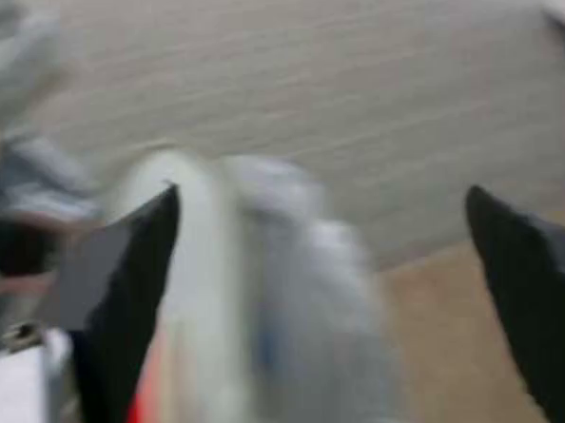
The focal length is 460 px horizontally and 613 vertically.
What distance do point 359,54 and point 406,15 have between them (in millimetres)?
270

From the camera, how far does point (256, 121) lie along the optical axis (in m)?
0.941

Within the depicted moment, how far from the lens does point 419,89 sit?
1.057m

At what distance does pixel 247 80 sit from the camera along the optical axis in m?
1.046

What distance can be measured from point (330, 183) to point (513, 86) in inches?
21.49

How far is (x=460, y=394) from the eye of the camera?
571 millimetres

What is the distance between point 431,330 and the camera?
0.633 metres

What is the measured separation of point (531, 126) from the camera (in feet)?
3.162

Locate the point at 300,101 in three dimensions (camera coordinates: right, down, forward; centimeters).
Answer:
(3.8, -18.0, 100.0)

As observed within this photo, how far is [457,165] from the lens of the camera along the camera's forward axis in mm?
876

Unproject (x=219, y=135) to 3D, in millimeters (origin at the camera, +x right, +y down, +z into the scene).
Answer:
(-124, -112, 906)

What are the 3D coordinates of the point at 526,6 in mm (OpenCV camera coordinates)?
(750, -473, 1390)

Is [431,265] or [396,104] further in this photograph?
[396,104]

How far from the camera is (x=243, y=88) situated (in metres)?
1.021

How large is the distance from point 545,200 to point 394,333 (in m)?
0.393

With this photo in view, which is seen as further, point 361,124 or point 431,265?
point 361,124

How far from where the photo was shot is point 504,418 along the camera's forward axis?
1.806 feet

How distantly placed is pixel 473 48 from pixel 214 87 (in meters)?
0.687

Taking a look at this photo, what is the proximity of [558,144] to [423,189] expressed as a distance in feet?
1.084

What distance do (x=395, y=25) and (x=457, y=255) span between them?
72.0 centimetres
